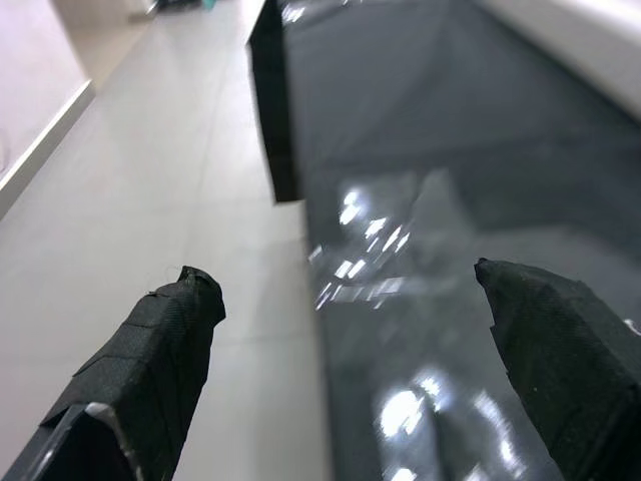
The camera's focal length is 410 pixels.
Input: At what distance from the camera does the spot at pixel x=513, y=339 appear?
Output: 8.8 centimeters
Input: From this vantage point, how far off is the spot at pixel x=167, y=308?
Output: 7.9 centimeters
Input: The spot at pixel x=602, y=438 or the spot at pixel x=259, y=39: which one is farther away from the camera?
Output: the spot at pixel x=259, y=39
Input: Given 28 centimeters, is the spot at pixel x=262, y=17 nearer the camera than that? True or false?
Output: false
Input: Is the spot at pixel x=172, y=345 in excess of 4.1 centimeters from the lens? True or false?
Output: true
Input: Estimate the true distance between the spot at pixel x=521, y=336 and the spot at pixel x=262, y=17.
Output: 72.2 centimeters
